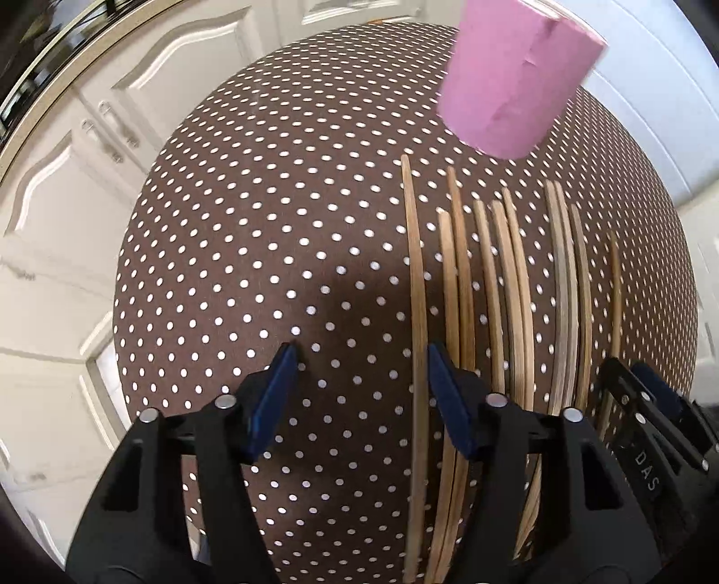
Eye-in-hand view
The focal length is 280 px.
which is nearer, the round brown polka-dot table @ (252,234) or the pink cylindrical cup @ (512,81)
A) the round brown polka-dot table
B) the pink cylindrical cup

B

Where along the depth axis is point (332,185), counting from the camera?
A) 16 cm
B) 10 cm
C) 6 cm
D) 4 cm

A

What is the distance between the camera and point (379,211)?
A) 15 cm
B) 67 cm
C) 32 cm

A

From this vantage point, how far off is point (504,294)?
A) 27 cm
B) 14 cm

B

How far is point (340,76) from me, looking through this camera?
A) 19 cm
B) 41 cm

A

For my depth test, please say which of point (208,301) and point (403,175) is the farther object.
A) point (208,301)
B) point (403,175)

B

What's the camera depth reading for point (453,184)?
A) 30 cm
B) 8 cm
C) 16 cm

C

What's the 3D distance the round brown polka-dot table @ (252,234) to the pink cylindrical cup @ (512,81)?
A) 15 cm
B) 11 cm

A

